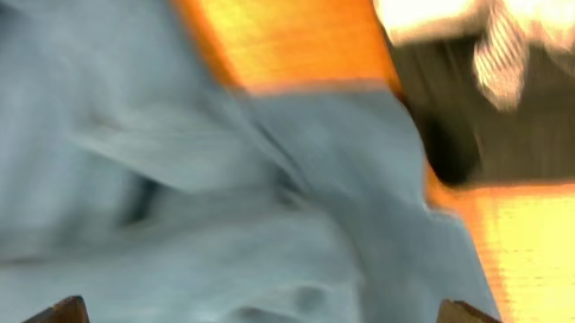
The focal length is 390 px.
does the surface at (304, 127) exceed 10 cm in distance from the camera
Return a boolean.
True
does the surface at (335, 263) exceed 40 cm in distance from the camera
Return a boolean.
False
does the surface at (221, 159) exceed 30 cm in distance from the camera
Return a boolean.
False
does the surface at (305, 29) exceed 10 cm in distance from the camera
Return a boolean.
True
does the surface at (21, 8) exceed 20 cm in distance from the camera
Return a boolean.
True
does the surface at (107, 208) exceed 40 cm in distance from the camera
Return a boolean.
False
